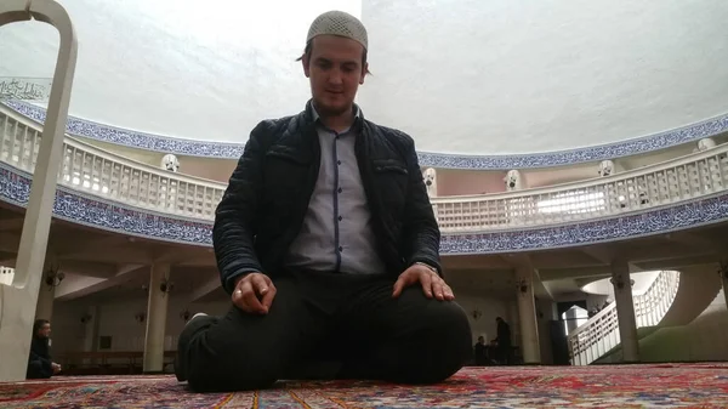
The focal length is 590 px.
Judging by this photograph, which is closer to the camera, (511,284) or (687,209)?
(687,209)

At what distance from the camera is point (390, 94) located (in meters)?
11.6

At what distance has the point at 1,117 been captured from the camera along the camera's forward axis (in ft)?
17.7

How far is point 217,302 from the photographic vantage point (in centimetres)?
1130

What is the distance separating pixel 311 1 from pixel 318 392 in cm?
1170

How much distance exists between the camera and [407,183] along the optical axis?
1896mm

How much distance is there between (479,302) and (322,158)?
10466mm

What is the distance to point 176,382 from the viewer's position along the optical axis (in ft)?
6.68

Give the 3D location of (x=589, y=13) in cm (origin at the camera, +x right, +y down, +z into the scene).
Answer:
(413, -350, 1077)

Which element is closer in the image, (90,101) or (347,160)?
(347,160)

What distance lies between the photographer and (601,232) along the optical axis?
764 centimetres

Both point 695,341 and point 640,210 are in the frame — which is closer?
point 640,210

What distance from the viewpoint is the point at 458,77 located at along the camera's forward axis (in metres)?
11.4

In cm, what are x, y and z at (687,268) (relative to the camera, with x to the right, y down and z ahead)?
(533, 106, 967)

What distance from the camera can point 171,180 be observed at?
748 cm

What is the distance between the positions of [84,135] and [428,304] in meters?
8.98

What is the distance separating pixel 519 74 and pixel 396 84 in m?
2.37

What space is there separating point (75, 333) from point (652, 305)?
1111cm

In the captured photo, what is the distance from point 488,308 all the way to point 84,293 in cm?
757

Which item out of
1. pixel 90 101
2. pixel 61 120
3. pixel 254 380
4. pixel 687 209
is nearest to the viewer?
pixel 254 380

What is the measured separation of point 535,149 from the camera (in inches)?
422

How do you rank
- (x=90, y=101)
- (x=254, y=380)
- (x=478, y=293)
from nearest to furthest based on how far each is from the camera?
(x=254, y=380) < (x=90, y=101) < (x=478, y=293)

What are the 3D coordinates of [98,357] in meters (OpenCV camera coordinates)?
(-4.17, 2.41, 9.23)
